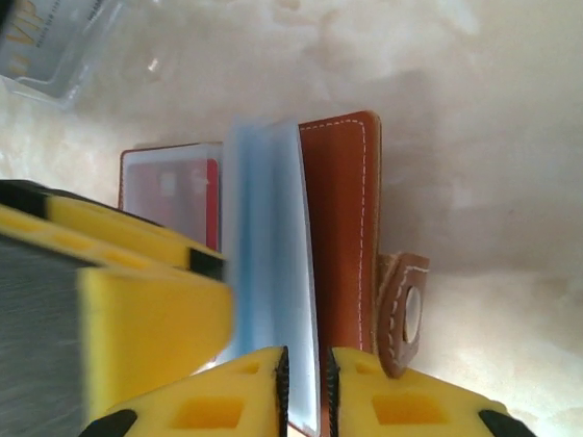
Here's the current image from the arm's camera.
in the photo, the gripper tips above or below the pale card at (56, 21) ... Below
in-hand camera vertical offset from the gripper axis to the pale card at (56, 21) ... 2.8 inches up
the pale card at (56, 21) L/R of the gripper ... Left
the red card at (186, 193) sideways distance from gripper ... 2.1 inches to the left
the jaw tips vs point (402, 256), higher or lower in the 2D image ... Lower
